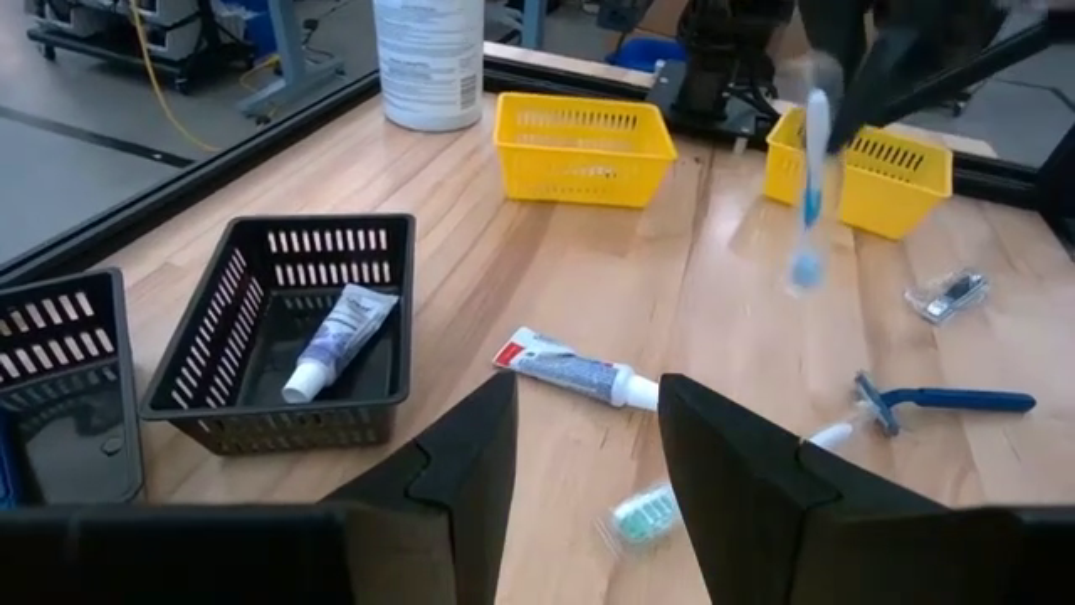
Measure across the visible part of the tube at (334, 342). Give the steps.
Physical size: about 2.5 cm
Opposite edges: (318, 331), (354, 357)
Apparent size = sqrt((354 - 318)^2 + (357 - 331)^2) = 44 px
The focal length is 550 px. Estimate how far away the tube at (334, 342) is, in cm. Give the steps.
Distance = focal length * physical size / apparent size = 550 * 2.5 / 44 = 31.2 cm
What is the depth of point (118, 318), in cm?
26.3
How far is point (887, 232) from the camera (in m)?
0.492
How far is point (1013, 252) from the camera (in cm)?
49.4
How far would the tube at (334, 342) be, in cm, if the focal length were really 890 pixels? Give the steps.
Distance = focal length * physical size / apparent size = 890 * 2.5 / 44 = 50.6 cm
